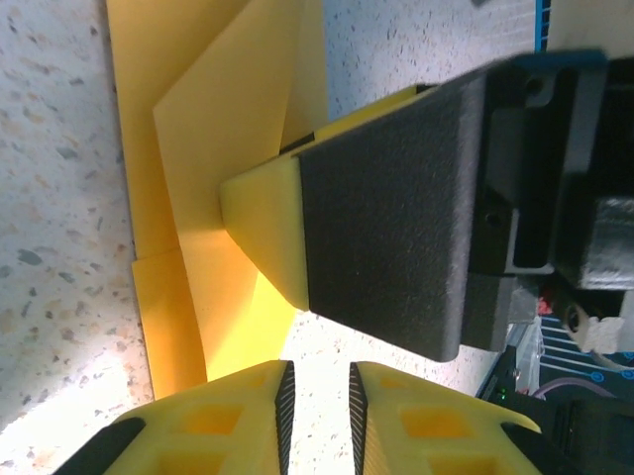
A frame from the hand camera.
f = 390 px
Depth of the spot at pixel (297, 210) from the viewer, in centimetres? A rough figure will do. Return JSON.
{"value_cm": 8}
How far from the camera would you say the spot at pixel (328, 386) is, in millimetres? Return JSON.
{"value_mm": 188}
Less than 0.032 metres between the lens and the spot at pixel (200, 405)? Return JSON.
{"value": false}
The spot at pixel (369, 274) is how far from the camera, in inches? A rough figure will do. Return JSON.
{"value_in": 3}
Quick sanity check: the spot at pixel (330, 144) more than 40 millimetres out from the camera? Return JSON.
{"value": true}
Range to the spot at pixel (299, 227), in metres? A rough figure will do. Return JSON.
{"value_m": 0.08}
